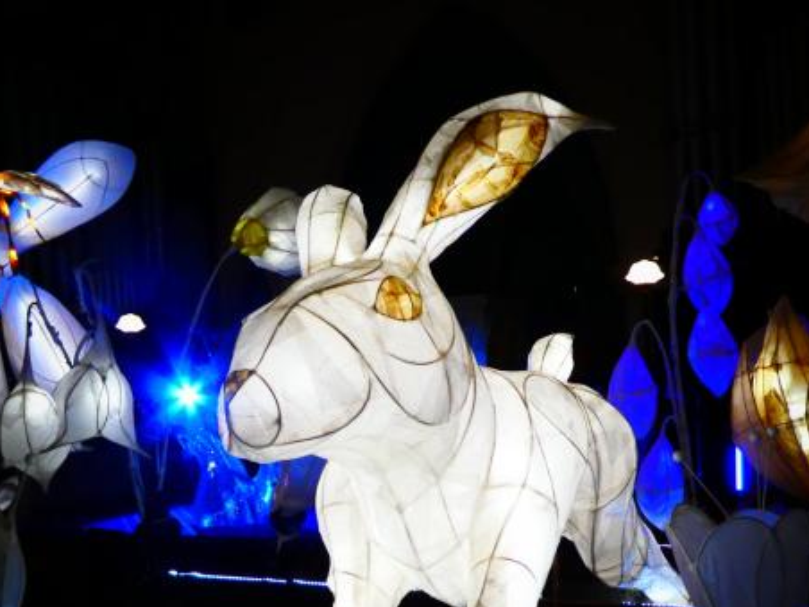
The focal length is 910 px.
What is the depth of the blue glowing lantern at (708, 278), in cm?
270.5
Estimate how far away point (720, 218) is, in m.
2.807
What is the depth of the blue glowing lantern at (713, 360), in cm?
271.5
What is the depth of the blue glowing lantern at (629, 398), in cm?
250.2
